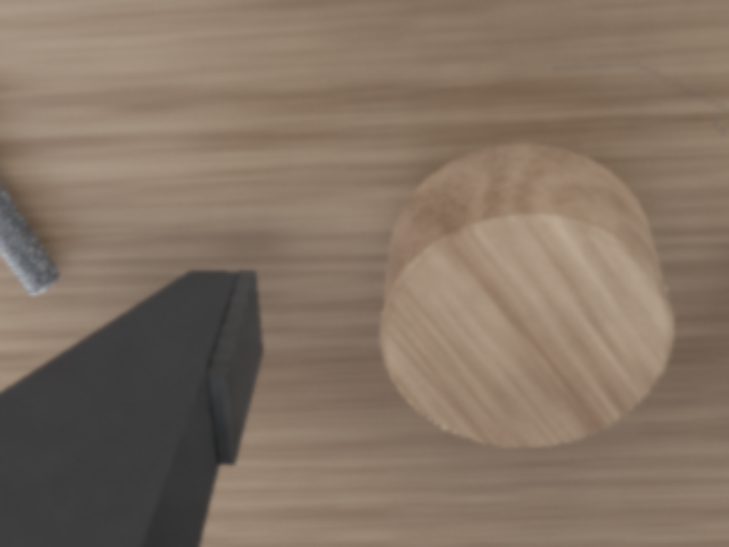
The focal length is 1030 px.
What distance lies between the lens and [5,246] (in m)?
0.163

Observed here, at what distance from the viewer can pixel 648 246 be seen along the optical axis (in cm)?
14.4

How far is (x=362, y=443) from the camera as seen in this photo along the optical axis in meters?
0.190

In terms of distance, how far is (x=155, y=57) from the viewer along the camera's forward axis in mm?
150

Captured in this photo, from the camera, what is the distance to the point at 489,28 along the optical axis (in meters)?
0.143

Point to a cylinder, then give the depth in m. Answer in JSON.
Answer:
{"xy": [523, 298], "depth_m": 0.142}
